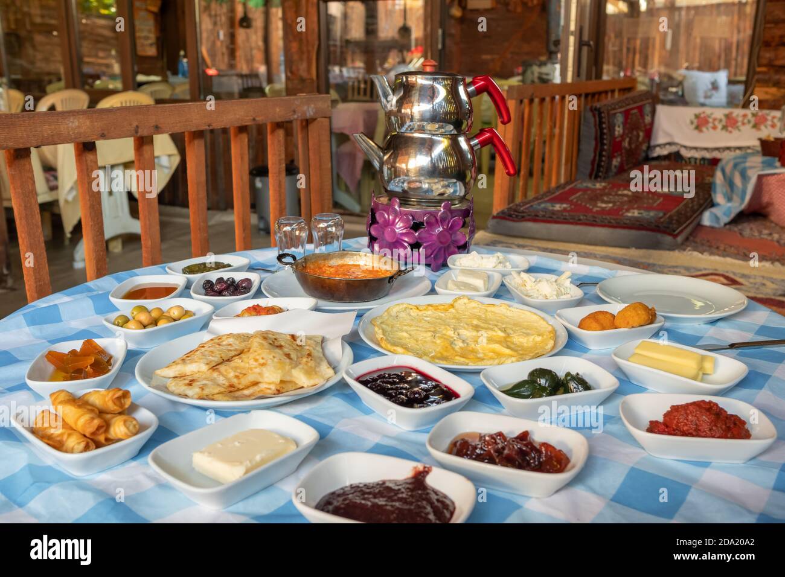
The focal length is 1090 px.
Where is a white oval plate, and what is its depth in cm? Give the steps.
Location: (250, 404)
Endpoints: (134, 371), (340, 379)
Span in pixels = sqrt((340 - 134)^2 + (379 - 371)^2) = 206 px
Physical span ≈ 23.6 cm
Distance = focal length * physical span / span in pixels = 1090 * 23.6 / 206 = 124.9 cm
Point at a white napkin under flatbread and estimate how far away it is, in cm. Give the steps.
Location: (293, 328)
Endpoints: (209, 323), (351, 331)
Span in pixels = sqrt((351 - 209)^2 + (331 - 323)^2) = 142 px
Physical span ≈ 17.5 cm
Distance = focal length * physical span / span in pixels = 1090 * 17.5 / 142 = 134.3 cm
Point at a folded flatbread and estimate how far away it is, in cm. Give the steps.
Location: (258, 368)
Endpoints: (166, 387), (323, 355)
Span in pixels = sqrt((323 - 166)^2 + (387 - 355)^2) = 160 px
Physical span ≈ 17.8 cm
Distance = focal length * physical span / span in pixels = 1090 * 17.8 / 160 = 121.3 cm
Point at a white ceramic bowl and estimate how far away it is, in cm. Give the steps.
Location: (374, 472)
Endpoints: (298, 483), (473, 486)
Span in pixels = sqrt((473 - 298)^2 + (486 - 483)^2) = 175 px
Physical span ≈ 16.8 cm
Distance = focal length * physical span / span in pixels = 1090 * 16.8 / 175 = 104.6 cm
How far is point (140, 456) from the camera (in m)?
1.108
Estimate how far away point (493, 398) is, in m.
1.231
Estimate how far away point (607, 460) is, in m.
1.107
